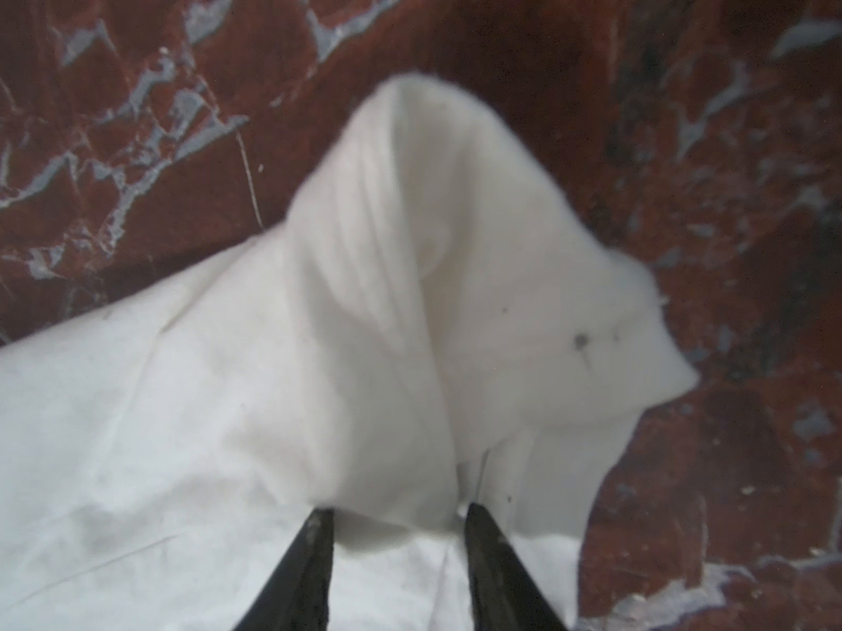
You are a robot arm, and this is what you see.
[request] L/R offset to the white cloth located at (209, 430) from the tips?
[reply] It's 1.8 inches left.
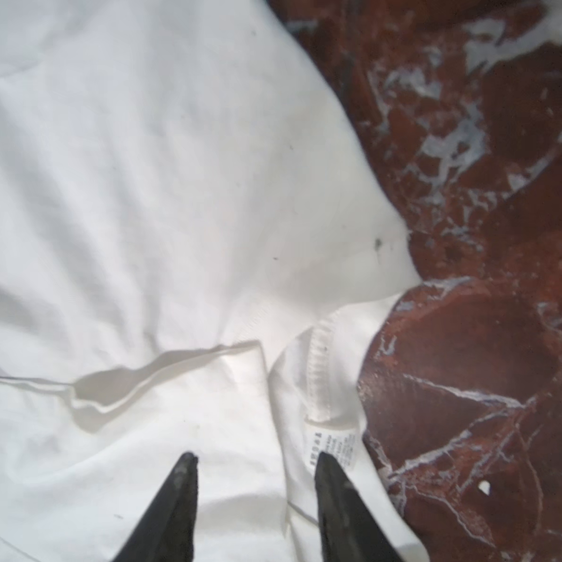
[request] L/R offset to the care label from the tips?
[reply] It's 1.4 inches right.
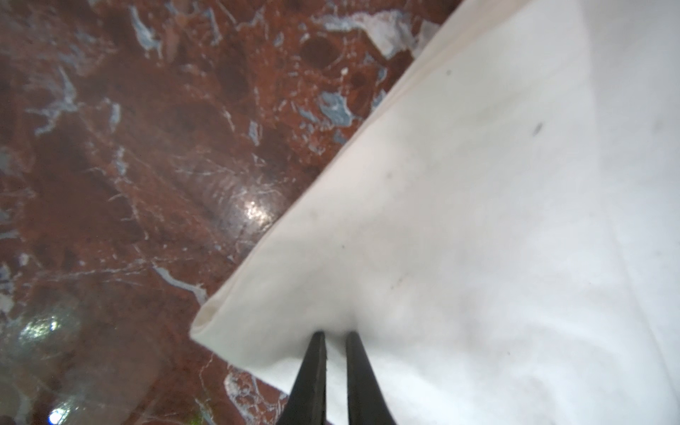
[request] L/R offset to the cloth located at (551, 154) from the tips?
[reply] It's 2.5 inches right.
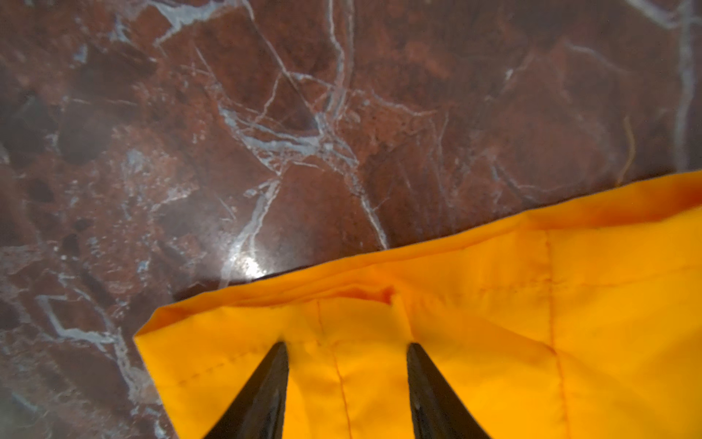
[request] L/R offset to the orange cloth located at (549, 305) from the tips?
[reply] It's 2.9 inches right.
